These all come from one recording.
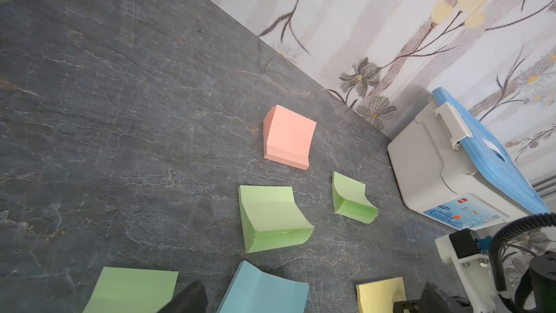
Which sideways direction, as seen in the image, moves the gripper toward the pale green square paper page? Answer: left
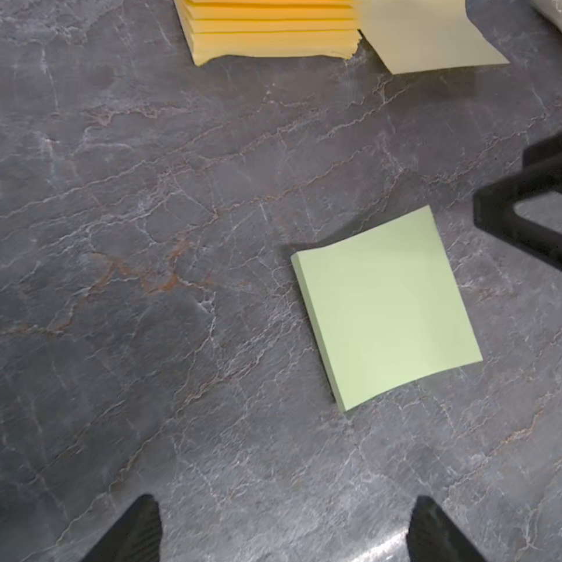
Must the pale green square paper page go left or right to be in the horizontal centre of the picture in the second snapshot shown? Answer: left
